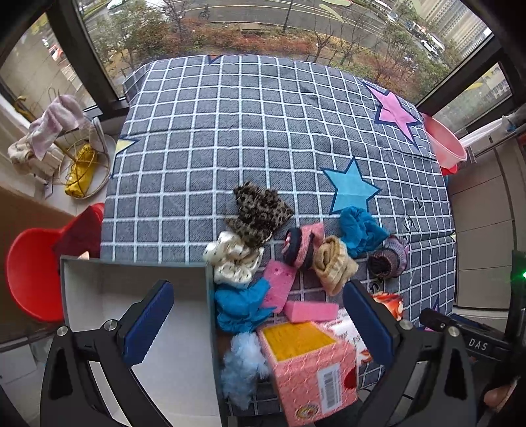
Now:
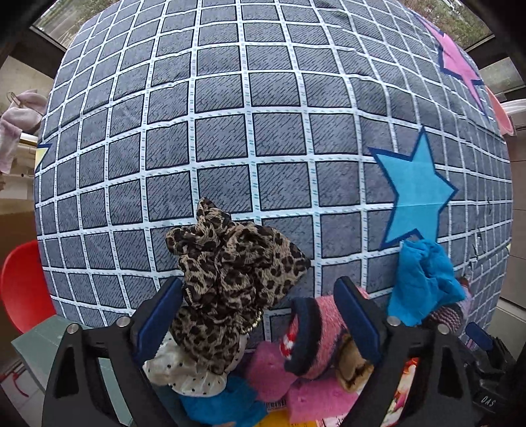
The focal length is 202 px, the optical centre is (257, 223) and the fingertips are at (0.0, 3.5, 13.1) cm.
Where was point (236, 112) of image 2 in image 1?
[261, 148]
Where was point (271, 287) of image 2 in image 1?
[277, 216]
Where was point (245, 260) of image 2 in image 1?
[267, 200]
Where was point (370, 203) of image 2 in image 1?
[321, 191]
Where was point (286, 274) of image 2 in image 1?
[283, 213]
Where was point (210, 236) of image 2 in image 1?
[254, 189]
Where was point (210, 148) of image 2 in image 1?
[249, 162]
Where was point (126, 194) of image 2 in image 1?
[203, 176]
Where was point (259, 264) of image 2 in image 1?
[274, 204]
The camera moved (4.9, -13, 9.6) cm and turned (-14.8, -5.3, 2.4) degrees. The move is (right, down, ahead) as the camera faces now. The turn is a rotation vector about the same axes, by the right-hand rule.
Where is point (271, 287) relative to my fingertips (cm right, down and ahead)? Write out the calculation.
Match in image 1: (277, 216)
Lens distortion: small
With the camera's turn undone = (277, 216) rotated by (14.8, 5.3, -2.4) degrees = (296, 160)
Disparity in y = 160 − 287 = -127 px
Pixels from centre = 160 − 223 = -63 px
Depth = (focal length × move down − pixels from centre × move ahead) ÷ disparity = (202 × (-13) − (-63) × 9.6) ÷ (-127) = (-2626 − (-604.8)) ÷ (-127) = -2021.2 ÷ (-127) = 15.9 cm
Right of the camera ≈ 1.1 cm
Down from the camera ≈ 5.2 cm
Offset = (right, down, depth) − fingertips = (1.1, 5.2, 15.9) − (0.0, 3.5, 13.1) = (1.1, 1.7, 2.8) cm
If I closed now, would that point be between the fingertips? no
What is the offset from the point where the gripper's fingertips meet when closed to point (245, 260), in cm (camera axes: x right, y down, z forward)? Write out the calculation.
Match in image 1: (267, 200)
Lens distortion: small
With the camera's turn undone = (267, 200) rotated by (14.8, 5.3, -2.4) degrees = (285, 143)
Disparity in y = 143 − 260 = -117 px
Pixels from centre = 143 − 223 = -80 px
Depth = (focal length × move down − pixels from centre × move ahead) ÷ disparity = (202 × (-13) − (-80) × 9.6) ÷ (-117) = (-2626 − (-768)) ÷ (-117) = -1858 ÷ (-117) = 15.9 cm
Right of the camera = (x − centre x) × depth ÷ focal length = (245 − 257) × 15.9 ÷ 202 = -0.9 cm
Down from the camera = (y − centre y) × depth ÷ focal length = (260 − 223) × 15.9 ÷ 202 = 2.9 cm
Offset = (right, down, depth) − fingertips = (-0.9, 2.9, 15.9) − (0.0, 3.5, 13.1) = (-0.9, -0.6, 2.8) cm
If I closed now, would that point be between the fingertips? no
